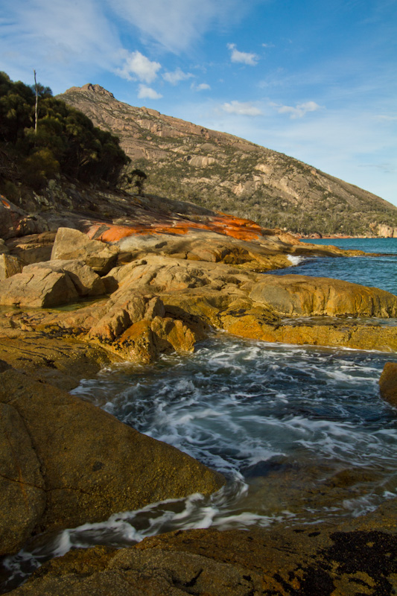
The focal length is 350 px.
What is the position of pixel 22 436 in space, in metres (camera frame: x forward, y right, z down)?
(3.14, -1.59, 1.25)

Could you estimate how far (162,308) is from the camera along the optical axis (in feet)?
30.8

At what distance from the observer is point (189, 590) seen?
203 centimetres

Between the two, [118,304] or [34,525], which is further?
[118,304]

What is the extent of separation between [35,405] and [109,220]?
2925 centimetres

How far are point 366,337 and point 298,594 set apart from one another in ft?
26.3

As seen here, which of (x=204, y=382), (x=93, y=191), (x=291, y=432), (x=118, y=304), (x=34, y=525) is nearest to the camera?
(x=34, y=525)

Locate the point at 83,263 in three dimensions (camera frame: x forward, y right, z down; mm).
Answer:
(13352, -4434, -1330)

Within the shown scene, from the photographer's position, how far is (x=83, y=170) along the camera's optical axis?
4350 centimetres

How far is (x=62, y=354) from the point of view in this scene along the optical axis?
716 centimetres

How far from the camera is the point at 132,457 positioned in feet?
11.3

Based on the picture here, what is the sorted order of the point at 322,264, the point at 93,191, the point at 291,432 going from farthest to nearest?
1. the point at 93,191
2. the point at 322,264
3. the point at 291,432

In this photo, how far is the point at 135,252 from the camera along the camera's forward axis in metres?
21.4

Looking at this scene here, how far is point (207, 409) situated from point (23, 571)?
3698 millimetres

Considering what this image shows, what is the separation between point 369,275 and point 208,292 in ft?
55.6

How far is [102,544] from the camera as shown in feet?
9.72

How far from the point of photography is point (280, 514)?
334 cm

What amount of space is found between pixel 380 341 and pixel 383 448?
193 inches

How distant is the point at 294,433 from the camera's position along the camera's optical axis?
202 inches

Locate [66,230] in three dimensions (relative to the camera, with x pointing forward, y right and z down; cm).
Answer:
(1633, -619, -317)

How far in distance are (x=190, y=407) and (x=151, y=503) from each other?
271 centimetres

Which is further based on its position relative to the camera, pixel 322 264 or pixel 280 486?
pixel 322 264

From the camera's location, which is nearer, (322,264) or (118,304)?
(118,304)
